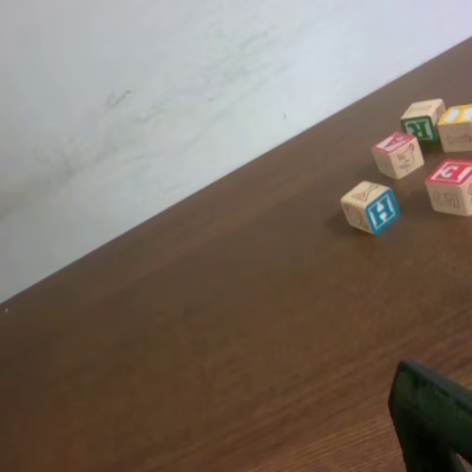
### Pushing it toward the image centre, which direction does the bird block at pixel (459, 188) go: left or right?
left

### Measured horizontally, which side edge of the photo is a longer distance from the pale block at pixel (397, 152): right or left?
left

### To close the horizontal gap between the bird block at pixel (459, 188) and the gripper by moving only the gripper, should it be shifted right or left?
right

